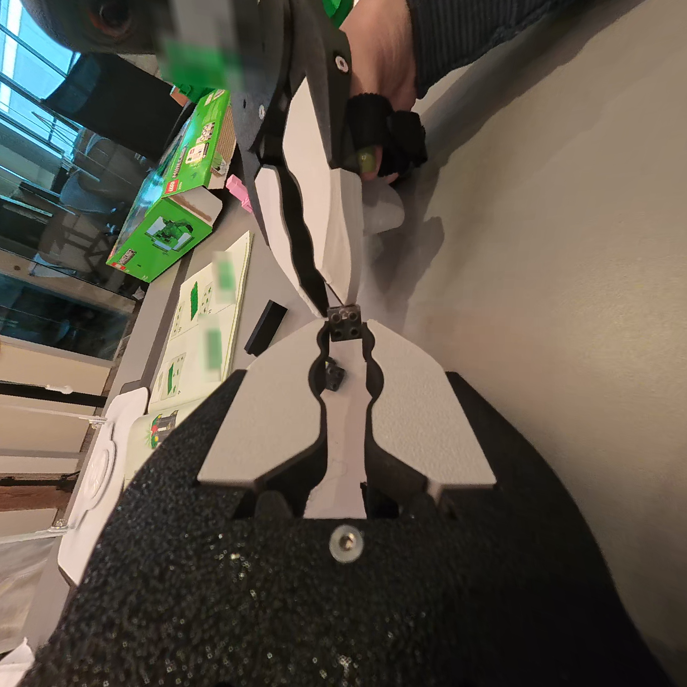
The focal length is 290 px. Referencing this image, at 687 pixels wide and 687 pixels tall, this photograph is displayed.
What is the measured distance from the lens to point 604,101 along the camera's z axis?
0.465 feet

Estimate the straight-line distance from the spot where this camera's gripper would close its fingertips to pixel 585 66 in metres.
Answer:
0.190

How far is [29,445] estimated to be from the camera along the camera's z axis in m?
2.671

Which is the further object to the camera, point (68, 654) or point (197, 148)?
point (197, 148)

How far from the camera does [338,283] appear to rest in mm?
132

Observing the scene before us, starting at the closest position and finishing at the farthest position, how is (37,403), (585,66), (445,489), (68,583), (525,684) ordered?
(525,684)
(445,489)
(585,66)
(68,583)
(37,403)

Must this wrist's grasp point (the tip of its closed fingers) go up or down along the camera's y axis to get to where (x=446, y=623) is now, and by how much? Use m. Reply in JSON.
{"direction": "down", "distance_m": 0.049}

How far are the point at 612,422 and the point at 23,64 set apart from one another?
20.290ft

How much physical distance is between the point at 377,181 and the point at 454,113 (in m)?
0.115

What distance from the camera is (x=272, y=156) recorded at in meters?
0.161

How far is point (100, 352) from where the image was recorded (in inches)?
128.72

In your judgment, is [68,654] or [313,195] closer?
[68,654]

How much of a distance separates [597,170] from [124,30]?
214 millimetres

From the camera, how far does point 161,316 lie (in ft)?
1.568

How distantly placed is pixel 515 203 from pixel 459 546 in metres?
0.167

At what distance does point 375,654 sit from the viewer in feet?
0.127

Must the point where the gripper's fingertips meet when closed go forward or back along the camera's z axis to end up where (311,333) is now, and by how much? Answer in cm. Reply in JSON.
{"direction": "back", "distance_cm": 3.0}

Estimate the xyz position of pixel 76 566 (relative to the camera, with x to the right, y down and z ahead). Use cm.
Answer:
(-31.9, 26.7, 34.5)

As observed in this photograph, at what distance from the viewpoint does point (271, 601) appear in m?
0.043

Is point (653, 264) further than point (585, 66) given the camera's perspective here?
No

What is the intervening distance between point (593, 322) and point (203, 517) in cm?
14.7

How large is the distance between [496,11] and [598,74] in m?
0.066

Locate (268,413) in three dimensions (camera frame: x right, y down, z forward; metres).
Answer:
(-0.021, 0.019, 0.080)

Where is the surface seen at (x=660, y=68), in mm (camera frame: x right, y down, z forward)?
(143, -124, 130)

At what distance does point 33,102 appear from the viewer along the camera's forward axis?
3.683 m

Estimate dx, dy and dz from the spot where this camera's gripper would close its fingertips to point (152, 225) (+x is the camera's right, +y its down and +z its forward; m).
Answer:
(-0.293, -0.171, 0.297)

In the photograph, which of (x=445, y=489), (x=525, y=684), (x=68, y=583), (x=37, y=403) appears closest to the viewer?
(x=525, y=684)
